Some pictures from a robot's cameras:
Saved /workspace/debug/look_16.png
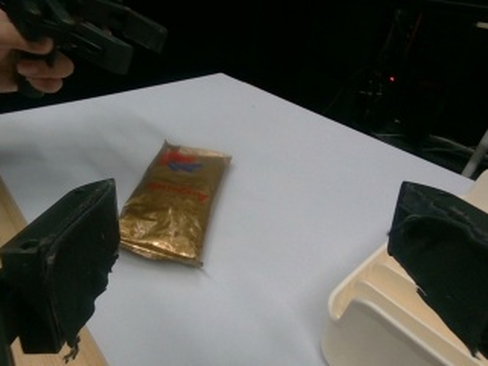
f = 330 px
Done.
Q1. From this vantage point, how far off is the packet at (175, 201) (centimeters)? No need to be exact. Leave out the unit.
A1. 33

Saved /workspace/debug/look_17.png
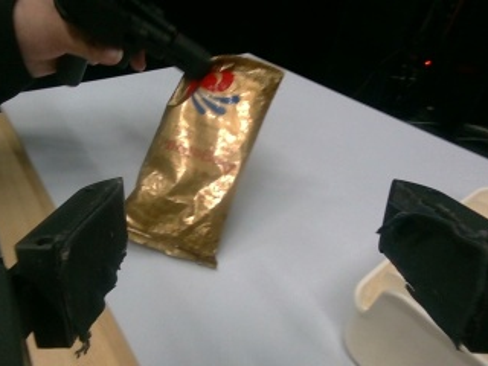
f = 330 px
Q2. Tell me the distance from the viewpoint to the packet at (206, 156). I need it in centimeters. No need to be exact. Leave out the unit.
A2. 29

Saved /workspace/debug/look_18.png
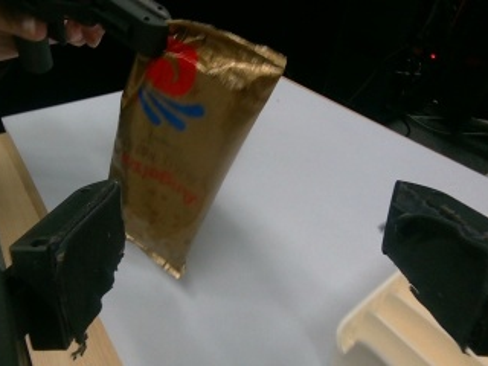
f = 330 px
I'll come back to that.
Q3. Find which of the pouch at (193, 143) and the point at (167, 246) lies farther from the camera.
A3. point at (167, 246)

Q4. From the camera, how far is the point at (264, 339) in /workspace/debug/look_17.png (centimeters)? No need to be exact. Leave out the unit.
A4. 23

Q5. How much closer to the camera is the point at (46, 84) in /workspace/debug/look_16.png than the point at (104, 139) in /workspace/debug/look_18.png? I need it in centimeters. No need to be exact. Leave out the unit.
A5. 16

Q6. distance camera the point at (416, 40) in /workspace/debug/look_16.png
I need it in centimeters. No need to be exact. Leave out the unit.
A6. 191

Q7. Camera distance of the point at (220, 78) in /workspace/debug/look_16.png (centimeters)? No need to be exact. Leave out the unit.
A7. 74

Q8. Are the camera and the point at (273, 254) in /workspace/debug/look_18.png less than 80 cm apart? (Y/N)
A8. Y

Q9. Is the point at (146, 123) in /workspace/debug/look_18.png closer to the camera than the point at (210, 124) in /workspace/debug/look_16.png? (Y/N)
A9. Y

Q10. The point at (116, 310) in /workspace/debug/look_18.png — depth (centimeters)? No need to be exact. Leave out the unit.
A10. 27

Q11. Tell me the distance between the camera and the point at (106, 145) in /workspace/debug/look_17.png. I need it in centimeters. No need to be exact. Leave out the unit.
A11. 41

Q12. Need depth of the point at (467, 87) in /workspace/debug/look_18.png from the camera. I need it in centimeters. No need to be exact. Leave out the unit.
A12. 190

